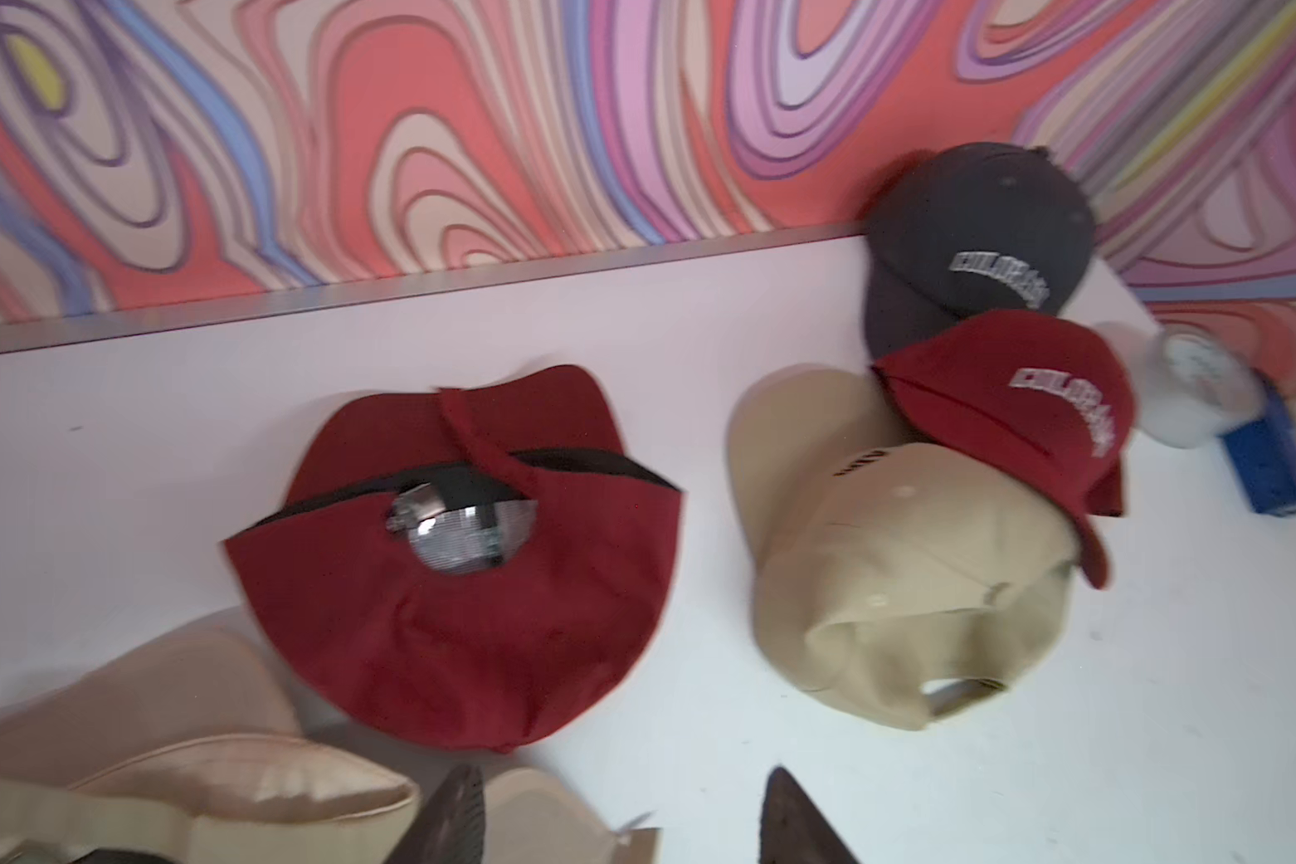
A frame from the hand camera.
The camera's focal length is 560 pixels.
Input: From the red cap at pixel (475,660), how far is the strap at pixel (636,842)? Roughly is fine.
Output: Roughly 0.12 metres
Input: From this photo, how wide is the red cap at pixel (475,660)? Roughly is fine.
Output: Roughly 0.19 metres
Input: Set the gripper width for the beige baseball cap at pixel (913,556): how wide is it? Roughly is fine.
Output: Roughly 0.16 metres
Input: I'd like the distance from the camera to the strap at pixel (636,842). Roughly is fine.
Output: Roughly 0.29 metres
